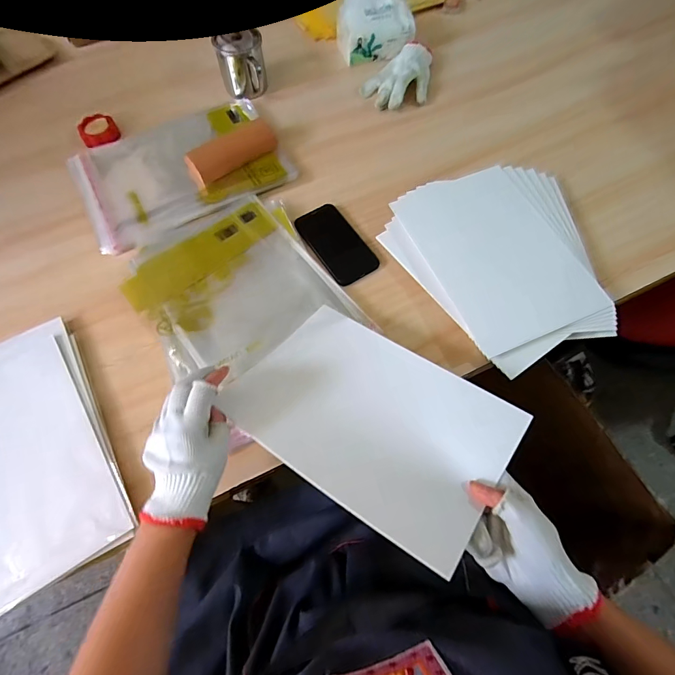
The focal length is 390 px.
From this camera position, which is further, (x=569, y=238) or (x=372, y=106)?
(x=372, y=106)

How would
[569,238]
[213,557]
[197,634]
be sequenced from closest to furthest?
[197,634], [213,557], [569,238]

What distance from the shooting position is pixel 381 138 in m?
0.713

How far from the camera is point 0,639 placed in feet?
3.488

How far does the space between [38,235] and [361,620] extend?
0.787m

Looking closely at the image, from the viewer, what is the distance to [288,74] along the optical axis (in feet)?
2.535

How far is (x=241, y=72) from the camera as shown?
28.46 inches

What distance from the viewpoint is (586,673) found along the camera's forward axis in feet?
0.812

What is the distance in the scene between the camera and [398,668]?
27.3 centimetres

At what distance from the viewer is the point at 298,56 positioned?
760 mm

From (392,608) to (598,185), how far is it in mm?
723

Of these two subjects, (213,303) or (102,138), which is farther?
(102,138)

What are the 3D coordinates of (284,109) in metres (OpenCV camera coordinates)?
(-0.098, -0.426, 0.735)

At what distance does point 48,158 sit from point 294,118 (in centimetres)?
49.7

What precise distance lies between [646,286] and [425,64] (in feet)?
1.857

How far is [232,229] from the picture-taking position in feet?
2.064

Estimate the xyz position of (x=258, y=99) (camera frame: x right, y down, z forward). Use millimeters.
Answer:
(-152, -458, 756)

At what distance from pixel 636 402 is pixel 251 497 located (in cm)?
128.5

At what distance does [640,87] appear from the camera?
0.748 metres

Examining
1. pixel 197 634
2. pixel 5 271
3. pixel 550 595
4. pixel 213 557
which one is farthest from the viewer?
pixel 5 271

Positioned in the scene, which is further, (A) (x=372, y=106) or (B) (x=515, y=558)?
(A) (x=372, y=106)

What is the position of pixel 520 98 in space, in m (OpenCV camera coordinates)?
(0.335, -0.437, 0.719)

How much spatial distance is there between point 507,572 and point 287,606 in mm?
267
